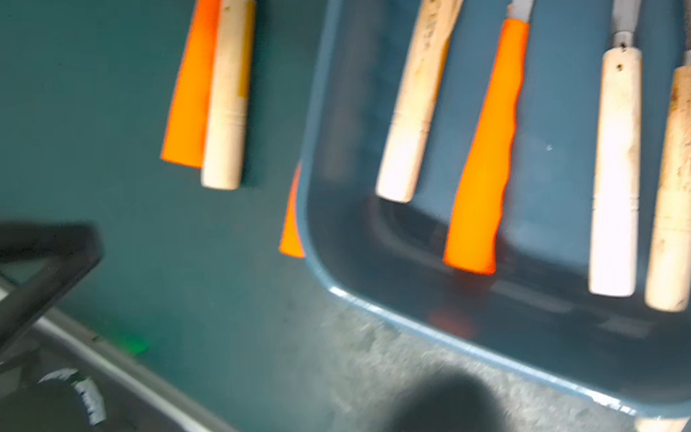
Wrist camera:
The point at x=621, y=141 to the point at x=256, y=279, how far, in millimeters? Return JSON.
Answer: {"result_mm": 275}
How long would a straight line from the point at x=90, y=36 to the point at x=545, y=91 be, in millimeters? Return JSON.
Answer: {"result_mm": 373}
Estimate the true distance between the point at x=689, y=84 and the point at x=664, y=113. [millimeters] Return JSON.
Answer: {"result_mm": 23}
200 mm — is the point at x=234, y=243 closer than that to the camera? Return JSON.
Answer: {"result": false}
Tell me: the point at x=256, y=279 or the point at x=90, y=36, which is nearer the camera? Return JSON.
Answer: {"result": "point at x=256, y=279"}
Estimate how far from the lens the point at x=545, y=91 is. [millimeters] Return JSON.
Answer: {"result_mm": 262}
